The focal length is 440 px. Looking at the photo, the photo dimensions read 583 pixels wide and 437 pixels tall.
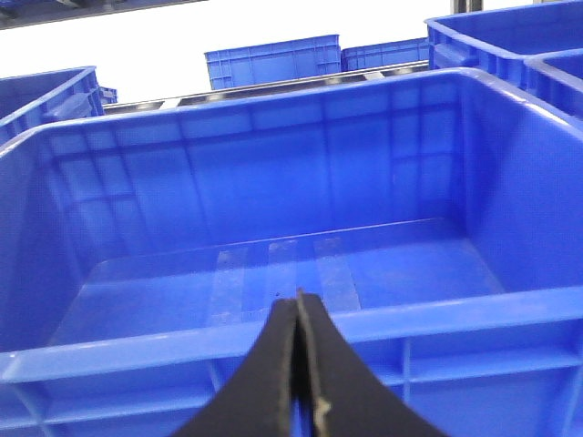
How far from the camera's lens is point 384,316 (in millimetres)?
155

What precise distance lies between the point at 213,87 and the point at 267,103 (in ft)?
3.250

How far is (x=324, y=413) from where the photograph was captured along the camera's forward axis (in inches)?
2.62

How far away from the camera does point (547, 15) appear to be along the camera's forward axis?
694 millimetres

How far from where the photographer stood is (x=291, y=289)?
1.371 ft

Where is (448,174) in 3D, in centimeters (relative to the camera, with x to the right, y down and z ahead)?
(15.7, -3.6, 45.7)

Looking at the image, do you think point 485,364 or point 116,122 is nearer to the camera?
point 485,364

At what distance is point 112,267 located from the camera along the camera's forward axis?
1.578 feet

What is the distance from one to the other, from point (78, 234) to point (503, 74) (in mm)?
465

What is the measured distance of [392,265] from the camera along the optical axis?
1.411 ft

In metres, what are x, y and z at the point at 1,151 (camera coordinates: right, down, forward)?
(-0.245, -0.048, 0.375)

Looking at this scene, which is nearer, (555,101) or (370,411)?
(370,411)

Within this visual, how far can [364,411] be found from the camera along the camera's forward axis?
67mm

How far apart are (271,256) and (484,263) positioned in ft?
0.676

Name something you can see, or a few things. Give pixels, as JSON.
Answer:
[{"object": "box", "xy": [246, 340]}]

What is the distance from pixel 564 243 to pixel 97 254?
0.434m

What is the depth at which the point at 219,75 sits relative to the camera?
4.381 feet

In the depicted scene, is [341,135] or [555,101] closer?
[555,101]
